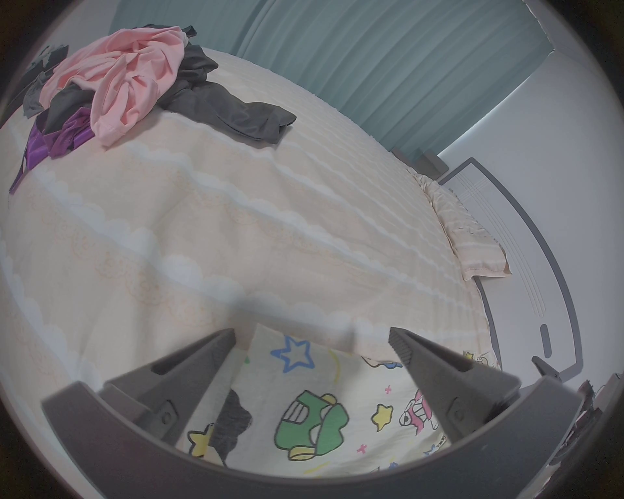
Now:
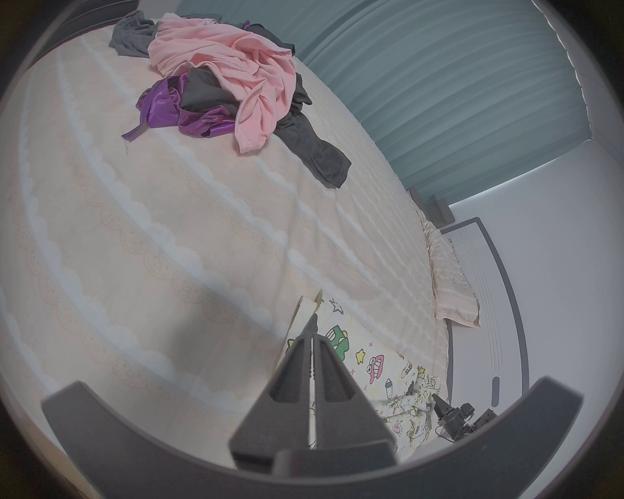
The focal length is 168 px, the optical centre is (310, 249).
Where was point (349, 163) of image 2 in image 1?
[292, 116]
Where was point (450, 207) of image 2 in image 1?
[440, 156]
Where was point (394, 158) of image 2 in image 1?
[364, 122]
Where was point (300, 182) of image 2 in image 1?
[201, 149]
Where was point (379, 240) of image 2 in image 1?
[366, 202]
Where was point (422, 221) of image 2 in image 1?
[414, 177]
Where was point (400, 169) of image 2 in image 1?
[374, 132]
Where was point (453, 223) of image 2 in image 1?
[448, 171]
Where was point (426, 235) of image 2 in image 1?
[424, 189]
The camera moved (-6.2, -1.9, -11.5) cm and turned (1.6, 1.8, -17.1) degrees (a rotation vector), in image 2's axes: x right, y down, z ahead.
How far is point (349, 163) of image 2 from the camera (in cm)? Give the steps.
Same point in image 1: (292, 116)
Lens distortion: too large to triangulate
Depth ≈ 34.9 cm
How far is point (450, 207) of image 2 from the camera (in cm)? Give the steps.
Same point in image 1: (440, 156)
Lens distortion: too large to triangulate
Depth ≈ 135.8 cm
